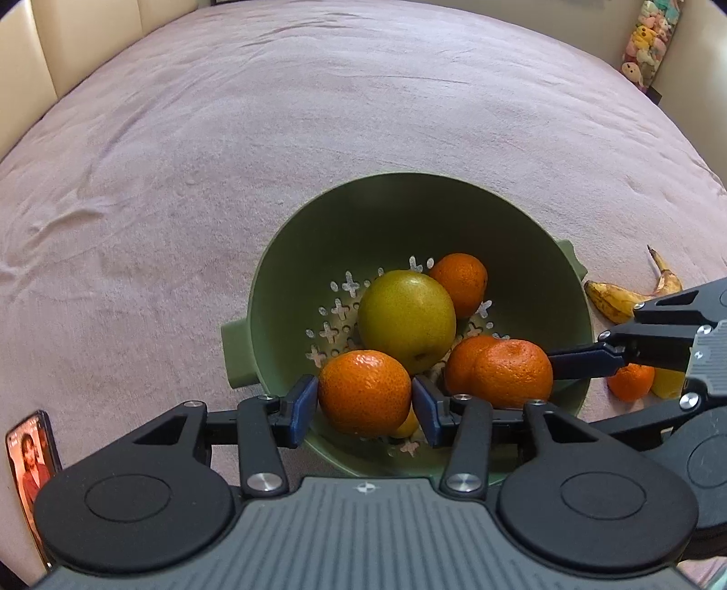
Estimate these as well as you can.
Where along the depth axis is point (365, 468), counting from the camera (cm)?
About 14.6 cm from the camera.
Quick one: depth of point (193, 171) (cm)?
It's about 32.8 cm away.
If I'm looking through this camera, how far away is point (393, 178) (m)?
Roughly 0.222 m.
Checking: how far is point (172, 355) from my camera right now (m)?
Maybe 0.225 m.
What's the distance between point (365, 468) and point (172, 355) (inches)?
approx 6.7 in
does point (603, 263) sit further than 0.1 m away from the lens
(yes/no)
Yes
